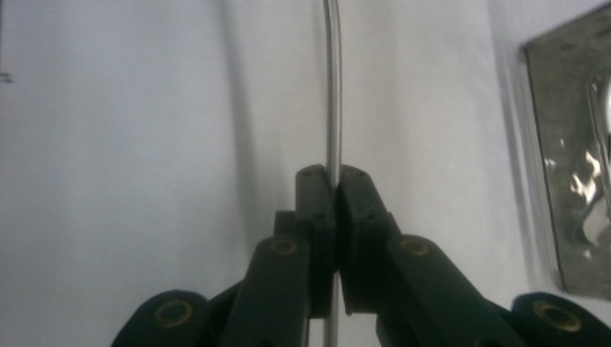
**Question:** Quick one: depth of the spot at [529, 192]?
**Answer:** Around 0.191 metres.

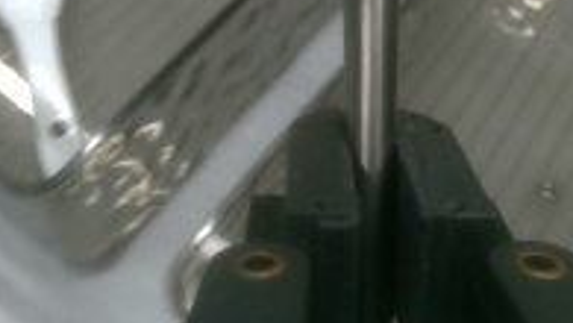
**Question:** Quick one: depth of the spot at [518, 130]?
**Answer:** Around 0.262 metres.

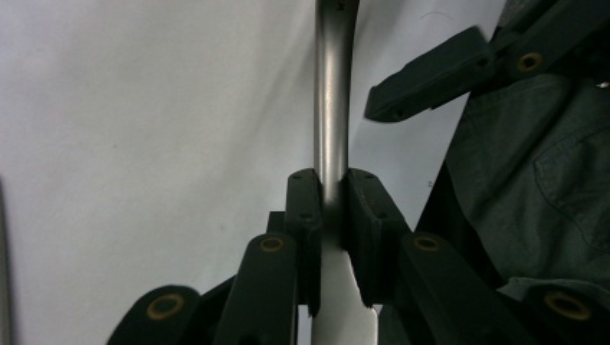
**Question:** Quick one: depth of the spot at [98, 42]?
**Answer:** Around 0.131 metres.

